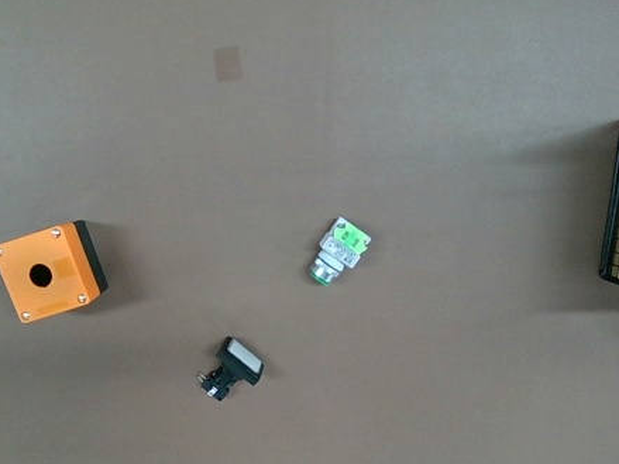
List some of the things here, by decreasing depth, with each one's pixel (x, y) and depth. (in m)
- black switch component: [238, 363]; 0.550 m
- green and white connector: [343, 246]; 0.525 m

